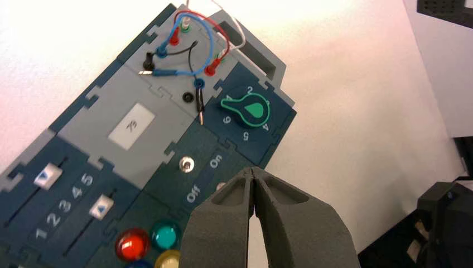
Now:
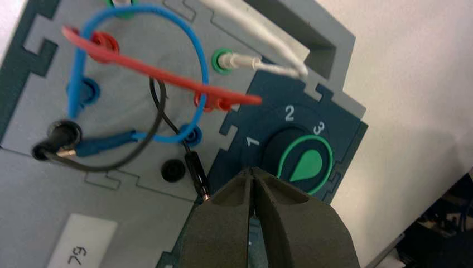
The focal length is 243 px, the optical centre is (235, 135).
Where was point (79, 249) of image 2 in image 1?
[133, 123]
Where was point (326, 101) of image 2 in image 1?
[270, 91]
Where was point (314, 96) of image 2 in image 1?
[263, 86]
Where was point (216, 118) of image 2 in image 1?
[213, 80]
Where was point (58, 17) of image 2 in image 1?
[160, 26]
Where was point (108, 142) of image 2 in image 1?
[165, 72]
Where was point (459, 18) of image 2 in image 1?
[372, 92]
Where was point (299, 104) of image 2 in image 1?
[255, 88]
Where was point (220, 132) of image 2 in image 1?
[214, 87]
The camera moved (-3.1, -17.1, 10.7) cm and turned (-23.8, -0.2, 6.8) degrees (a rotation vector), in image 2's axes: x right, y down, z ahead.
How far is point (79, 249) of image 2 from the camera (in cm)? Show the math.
Match in image 1: (133, 123)
Lens distortion: small
Without the rotation = (133, 123) rotated by (23.8, 0.2, -6.8) degrees = (116, 28)
Shift in y = 28 − 249 = -221 px
Pixels from centre = 28 − 135 = -107 px
Depth = (focal length × move down − pixels from centre × move ahead) / shift = (243 × (-17.1) − (-107) × 10.7) / (-221) = (-4155.3 − (-1144.9)) / (-221) = -3010.4 / (-221) = 13.6 cm
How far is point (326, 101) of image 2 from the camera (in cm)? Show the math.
Match in image 1: (270, 91)
Lens distortion: small
Without the rotation = (270, 91) rotated by (23.8, 0.2, -6.8) degrees = (264, -34)
Shift in y = -34 − 101 = -135 px
Pixels from centre = -34 − 135 = -169 px
Depth = (focal length × move down − pixels from centre × move ahead) / shift = (243 × (-17.1) − (-169) × 10.7) / (-135) = (-4155.3 − (-1808.3)) / (-135) = -2347 / (-135) = 17.4 cm
